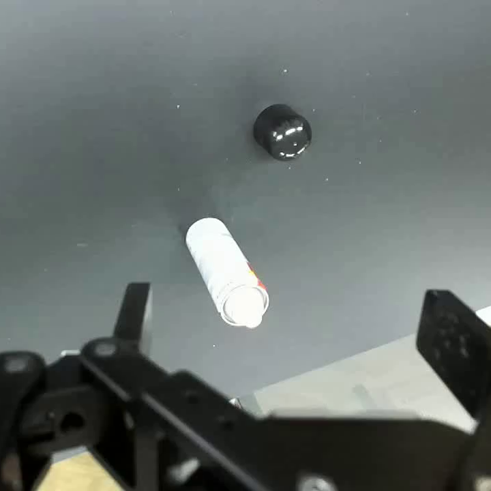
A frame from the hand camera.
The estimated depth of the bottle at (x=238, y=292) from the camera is 49.3 centimetres.
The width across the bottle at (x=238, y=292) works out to 5.1 centimetres.
